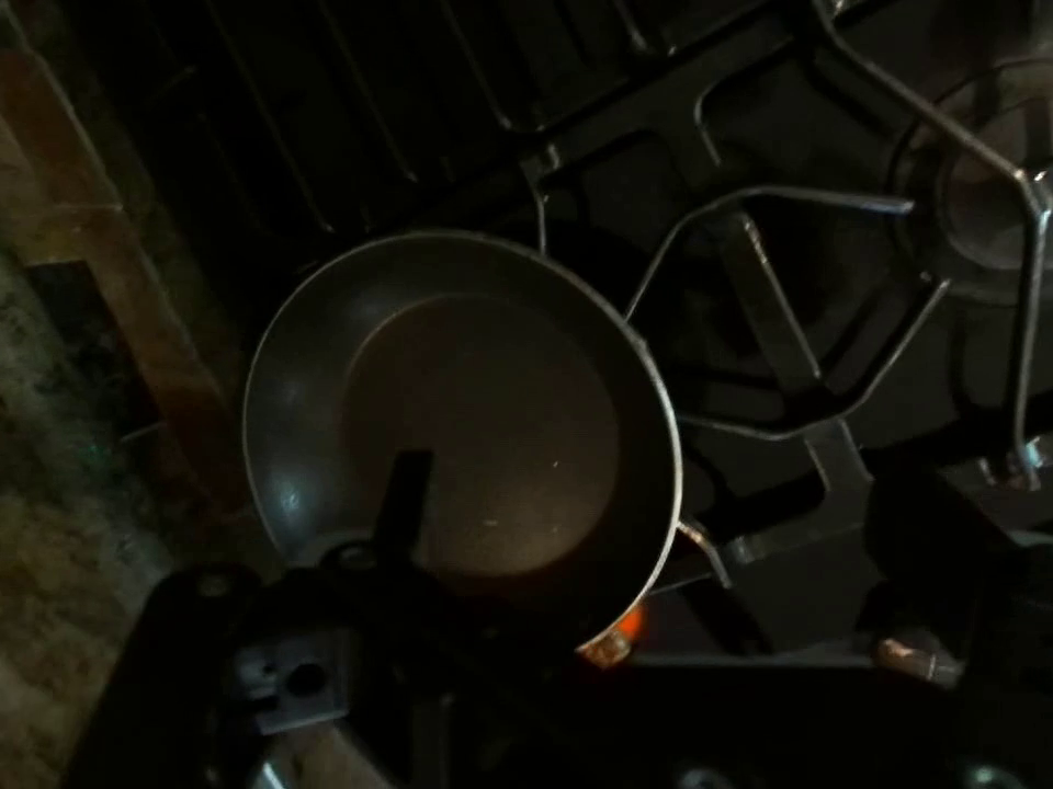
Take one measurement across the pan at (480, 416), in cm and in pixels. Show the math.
Physical size ≈ 20.2 cm
Edges: (252, 357), (681, 487)
Size in the image = √((681 − 252)² + (487 − 357)²) = 448 px
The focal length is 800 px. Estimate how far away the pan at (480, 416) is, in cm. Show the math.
Depth = focal length × physical size ÷ size in the image = 800 × 20.2 ÷ 448 = 36.1 cm
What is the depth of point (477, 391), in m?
0.382
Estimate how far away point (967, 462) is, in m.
0.350
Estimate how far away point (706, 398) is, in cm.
39.7
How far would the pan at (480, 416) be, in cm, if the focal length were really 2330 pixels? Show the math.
Depth = focal length × physical size ÷ size in the image = 2330 × 20.2 ÷ 448 = 105.1 cm
